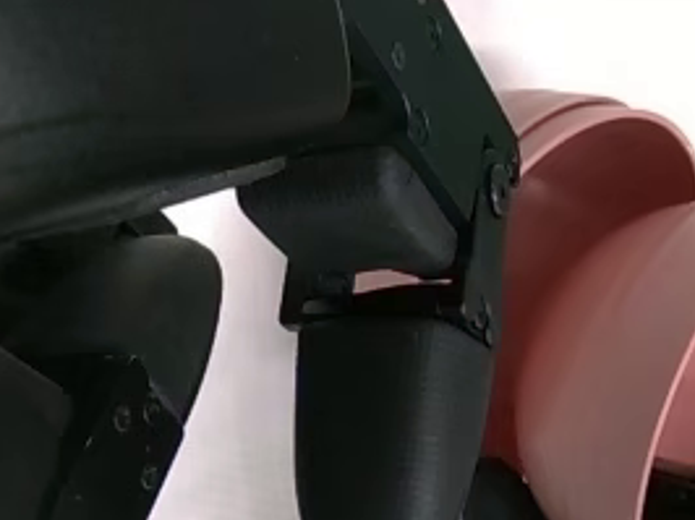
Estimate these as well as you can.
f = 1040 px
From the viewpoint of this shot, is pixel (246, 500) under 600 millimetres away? Yes
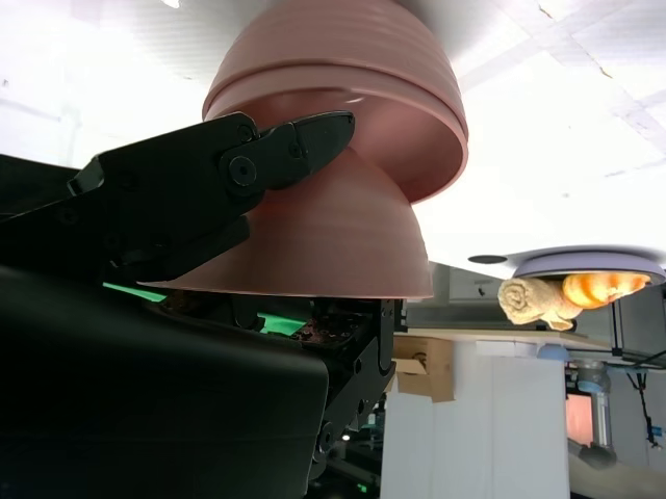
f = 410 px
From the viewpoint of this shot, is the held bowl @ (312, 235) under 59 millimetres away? No
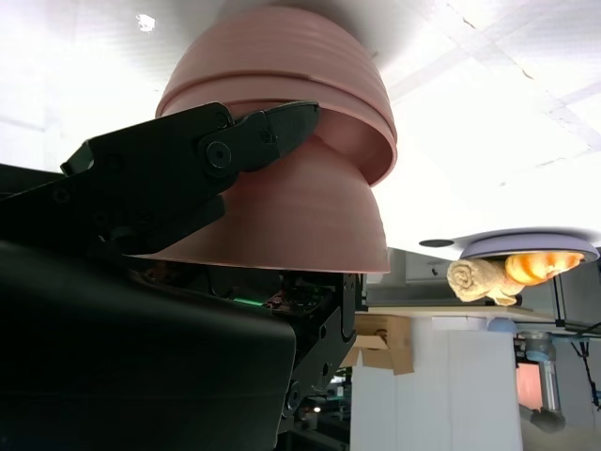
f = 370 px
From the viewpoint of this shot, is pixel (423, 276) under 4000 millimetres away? Yes
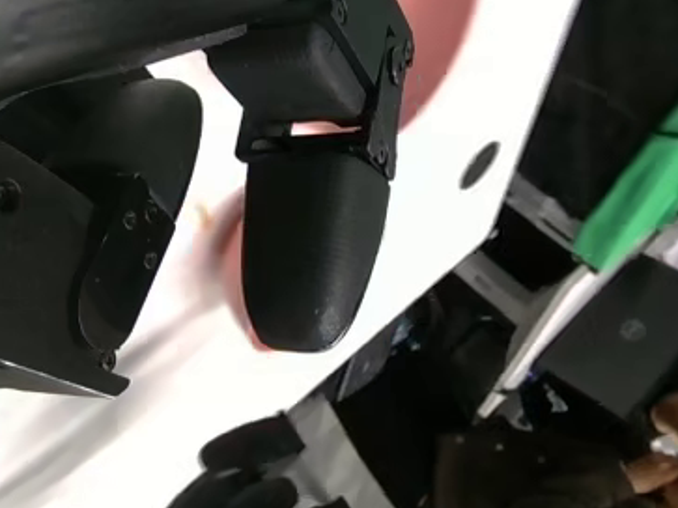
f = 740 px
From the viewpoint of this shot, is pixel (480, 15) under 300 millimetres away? No
